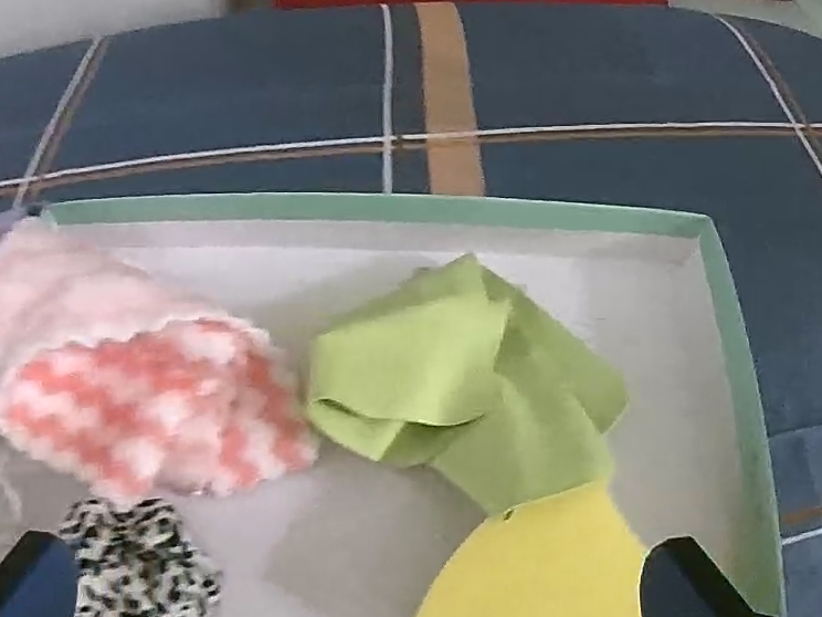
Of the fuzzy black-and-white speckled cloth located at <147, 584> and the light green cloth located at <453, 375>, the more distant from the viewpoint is the light green cloth.
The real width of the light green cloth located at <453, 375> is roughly 10 cm.
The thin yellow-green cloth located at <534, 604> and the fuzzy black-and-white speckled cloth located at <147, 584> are 12 cm apart.
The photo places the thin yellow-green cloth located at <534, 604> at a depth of 18 cm.
